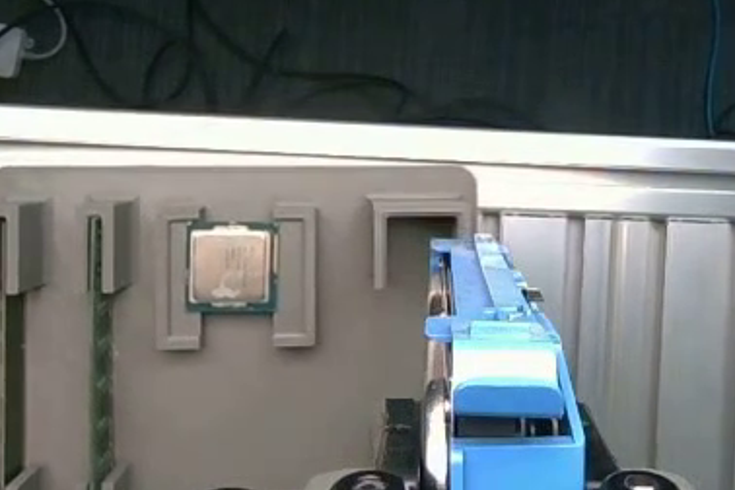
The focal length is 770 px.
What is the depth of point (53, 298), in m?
0.320
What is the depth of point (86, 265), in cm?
30.5
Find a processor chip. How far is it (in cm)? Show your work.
Location: (228, 253)
Opposite edges: (232, 224), (232, 310)
Span in pixels = 310 - 224 = 86 px
Actual span ≈ 3.6 cm
Distance from the camera = focal length * actual span / span in pixels = 770 * 3.6 / 86 = 32.2 cm
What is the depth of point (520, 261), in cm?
35.3
